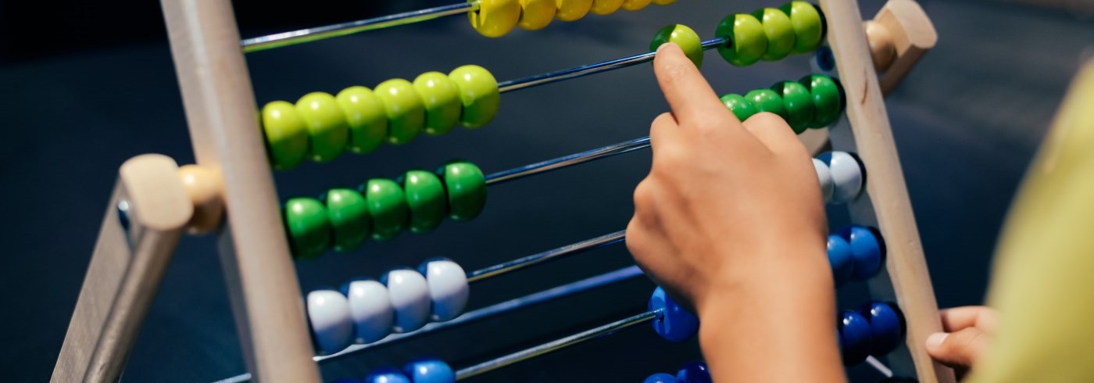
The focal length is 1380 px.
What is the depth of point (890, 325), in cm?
47.9
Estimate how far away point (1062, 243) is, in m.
0.253
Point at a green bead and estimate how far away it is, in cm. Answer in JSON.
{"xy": [324, 125], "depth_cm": 41.0}
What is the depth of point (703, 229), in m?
0.349
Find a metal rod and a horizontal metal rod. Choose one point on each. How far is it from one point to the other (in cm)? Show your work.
Metal rod: pixel (590, 68), depth ≈ 48.3 cm
Horizontal metal rod: pixel (547, 256), depth ≈ 47.8 cm
Difference across the image ≈ 6.7 cm
Depth difference = 48.3 - 47.8 = 0.5 cm
Total distance = sqrt(difference across the image^2 + depth difference^2) = sqrt(6.7^2 + 0.5^2) = 6.7 cm
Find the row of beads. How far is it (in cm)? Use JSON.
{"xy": [377, 115], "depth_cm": 42.1}
